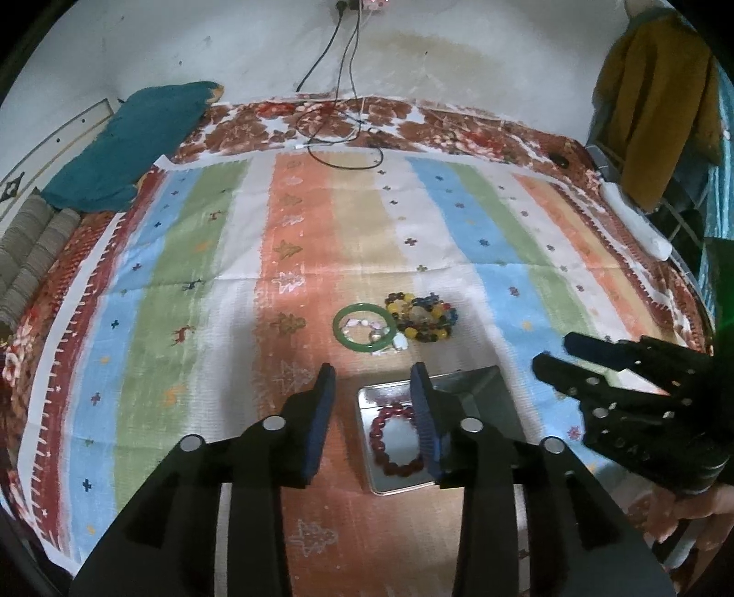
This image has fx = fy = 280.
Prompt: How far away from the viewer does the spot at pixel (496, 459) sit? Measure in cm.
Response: 6.2 centimeters

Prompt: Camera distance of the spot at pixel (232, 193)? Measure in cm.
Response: 47.1 centimeters

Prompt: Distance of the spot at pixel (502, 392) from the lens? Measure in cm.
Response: 24.0 centimeters

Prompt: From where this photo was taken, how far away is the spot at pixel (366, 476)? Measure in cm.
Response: 22.8 centimeters

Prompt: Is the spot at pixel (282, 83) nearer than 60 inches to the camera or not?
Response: yes

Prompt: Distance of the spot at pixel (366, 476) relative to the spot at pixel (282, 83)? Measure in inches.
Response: 42.6 inches

